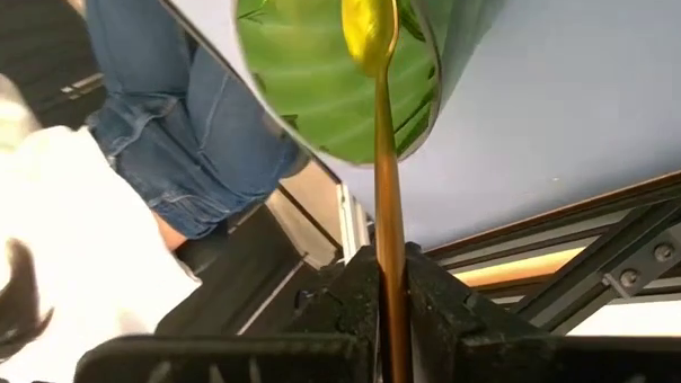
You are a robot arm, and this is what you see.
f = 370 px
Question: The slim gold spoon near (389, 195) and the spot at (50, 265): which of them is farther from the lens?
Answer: The spot at (50, 265)

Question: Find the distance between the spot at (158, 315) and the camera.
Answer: 543 millimeters

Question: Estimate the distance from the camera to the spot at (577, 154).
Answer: 207 millimeters

